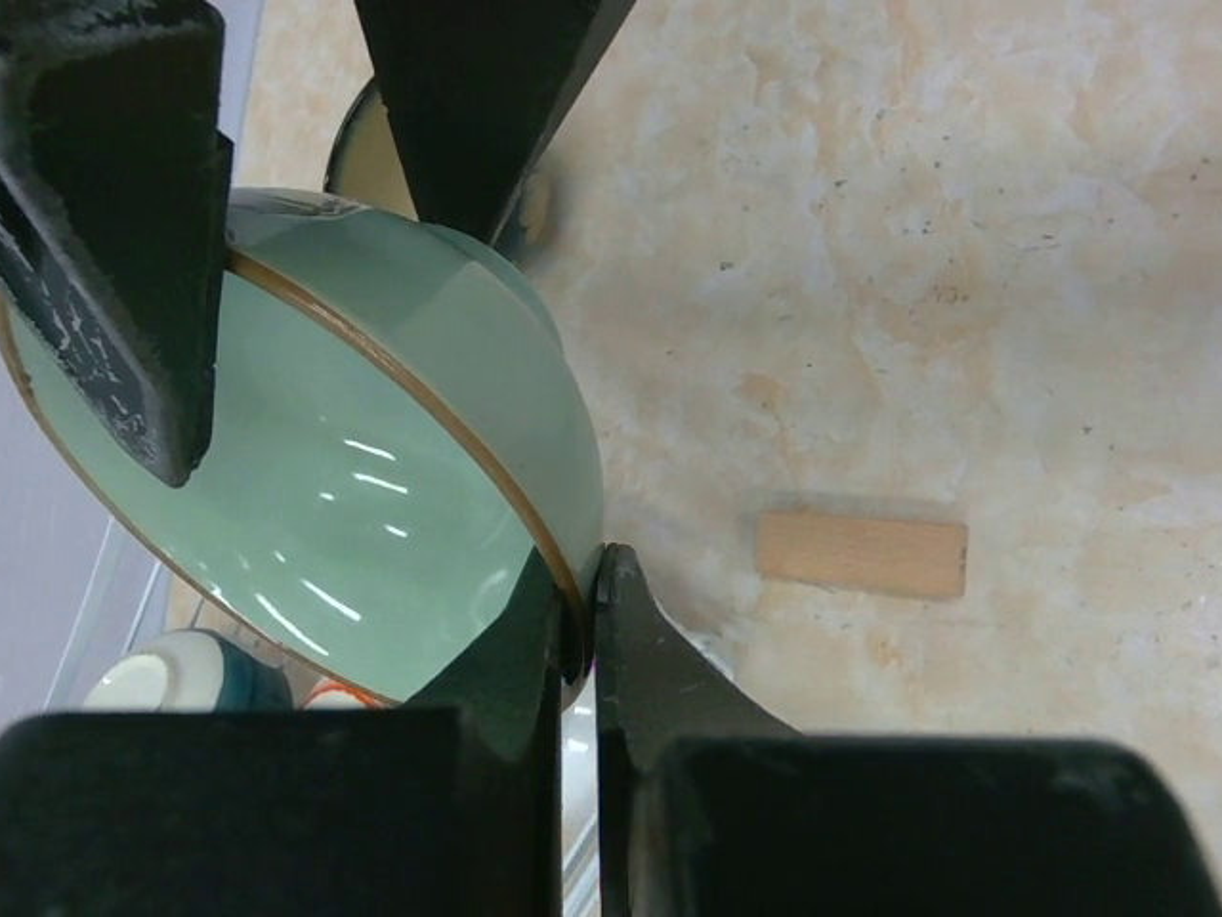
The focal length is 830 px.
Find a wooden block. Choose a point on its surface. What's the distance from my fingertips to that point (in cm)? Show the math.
Where the fingertips would meet: pixel (586, 566), depth ≈ 14.9 cm
Wooden block: pixel (879, 554), depth ≈ 29.8 cm
Forward = object depth − fingertip depth = 29.8 − 14.9 = 14.9 cm
Right of the fingertips ≈ 10.6 cm
Down from the fingertips ≈ 1.5 cm
Total distance = √(forward² + right² + down²) = √(14.9² + 10.6² + 1.5²) = 18.3 cm
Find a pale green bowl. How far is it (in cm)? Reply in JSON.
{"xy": [401, 467], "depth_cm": 17.9}
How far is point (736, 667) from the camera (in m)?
0.34
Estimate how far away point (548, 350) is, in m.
0.14
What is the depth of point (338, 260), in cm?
11.3
